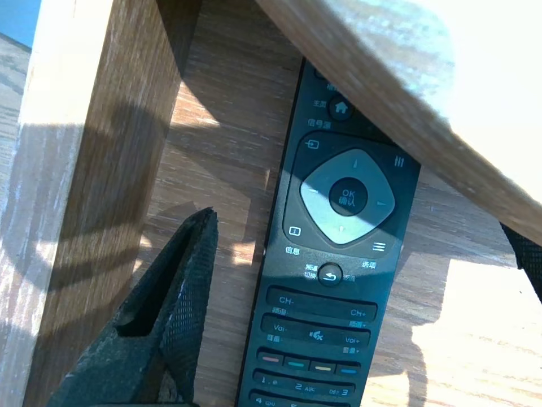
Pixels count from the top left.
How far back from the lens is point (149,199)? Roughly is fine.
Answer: 148 mm
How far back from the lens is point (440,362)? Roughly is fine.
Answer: 158 mm
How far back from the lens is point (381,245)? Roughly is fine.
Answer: 129 mm
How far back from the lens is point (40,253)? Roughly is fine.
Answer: 84 mm
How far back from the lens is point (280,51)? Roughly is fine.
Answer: 144 mm
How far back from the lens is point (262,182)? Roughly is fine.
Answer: 149 mm
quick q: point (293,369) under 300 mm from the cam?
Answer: yep
